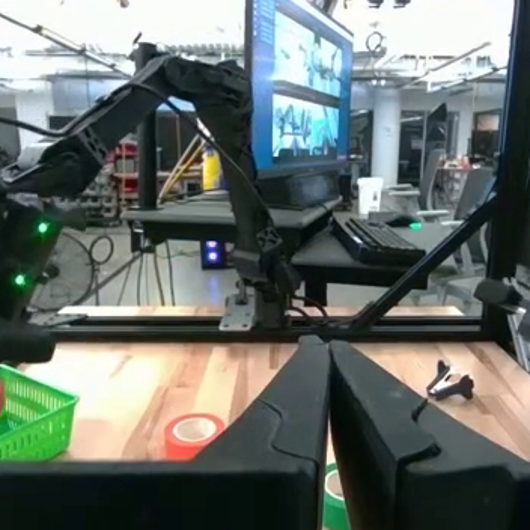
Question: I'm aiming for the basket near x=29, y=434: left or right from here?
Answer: Left.

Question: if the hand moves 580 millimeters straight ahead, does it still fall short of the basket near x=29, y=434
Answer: no

